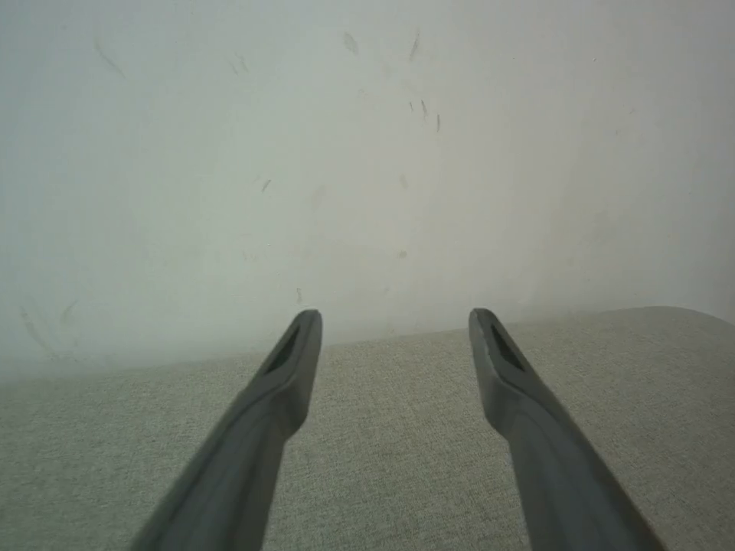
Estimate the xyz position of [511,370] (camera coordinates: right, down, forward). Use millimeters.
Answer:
(29, 19, 73)

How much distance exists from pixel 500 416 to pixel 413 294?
0.416 meters

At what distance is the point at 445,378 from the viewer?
27.6 centimetres

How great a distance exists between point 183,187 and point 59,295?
0.167 m

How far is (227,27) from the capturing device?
12.59 inches

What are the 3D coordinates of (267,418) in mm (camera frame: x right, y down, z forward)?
(-18, 27, 73)

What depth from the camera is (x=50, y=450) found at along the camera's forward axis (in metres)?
0.232

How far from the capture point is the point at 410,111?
0.381 meters

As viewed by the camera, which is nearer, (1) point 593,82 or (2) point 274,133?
(2) point 274,133

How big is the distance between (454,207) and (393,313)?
15.7cm

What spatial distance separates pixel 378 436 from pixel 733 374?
0.293m

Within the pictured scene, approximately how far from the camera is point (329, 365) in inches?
11.82

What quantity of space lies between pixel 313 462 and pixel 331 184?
27.2cm

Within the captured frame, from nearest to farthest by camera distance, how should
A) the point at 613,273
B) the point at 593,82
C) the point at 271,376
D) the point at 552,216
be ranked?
the point at 271,376, the point at 593,82, the point at 552,216, the point at 613,273

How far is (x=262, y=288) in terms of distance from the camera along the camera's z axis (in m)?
0.437

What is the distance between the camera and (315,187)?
0.398 metres

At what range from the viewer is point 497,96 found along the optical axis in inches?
15.48

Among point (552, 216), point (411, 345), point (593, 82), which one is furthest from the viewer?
point (552, 216)

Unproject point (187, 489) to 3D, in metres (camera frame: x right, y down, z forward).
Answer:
(-0.027, 0.032, 0.060)

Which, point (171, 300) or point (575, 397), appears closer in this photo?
point (575, 397)

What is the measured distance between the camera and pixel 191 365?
32.0 cm

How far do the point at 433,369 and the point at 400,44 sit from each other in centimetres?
30.0
